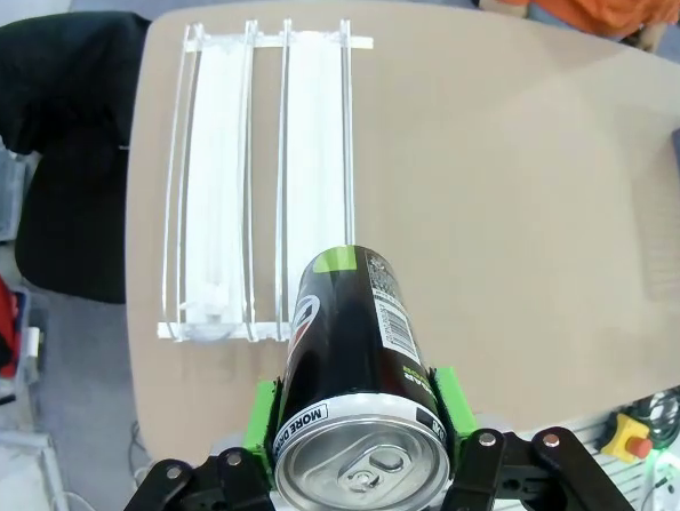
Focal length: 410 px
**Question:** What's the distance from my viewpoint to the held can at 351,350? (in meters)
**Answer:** The depth is 0.125 meters.

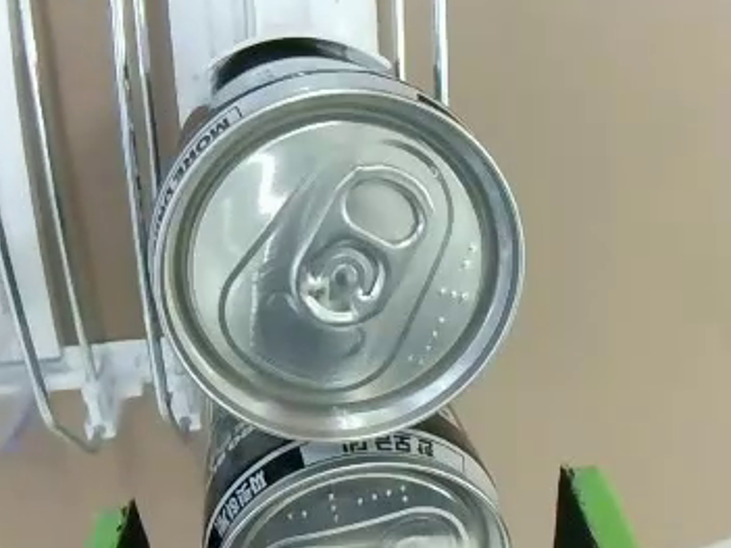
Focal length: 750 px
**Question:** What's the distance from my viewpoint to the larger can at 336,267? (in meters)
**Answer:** The depth is 0.109 meters.

